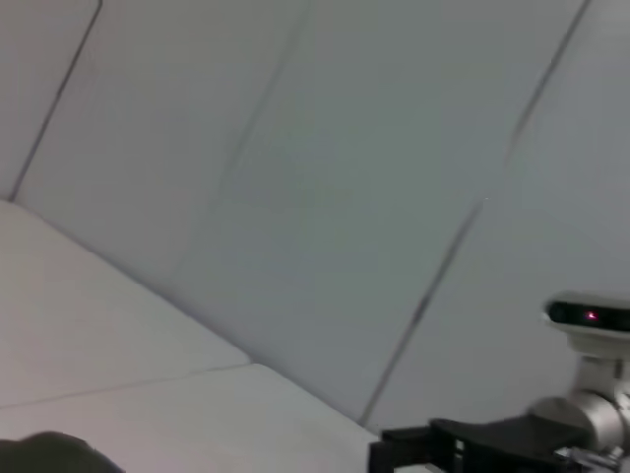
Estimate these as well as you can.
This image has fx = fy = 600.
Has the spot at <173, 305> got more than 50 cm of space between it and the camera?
Yep
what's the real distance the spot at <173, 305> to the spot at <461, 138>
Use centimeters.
50.4
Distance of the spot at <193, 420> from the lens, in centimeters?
61.3
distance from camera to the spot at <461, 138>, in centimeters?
81.0
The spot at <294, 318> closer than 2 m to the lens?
Yep
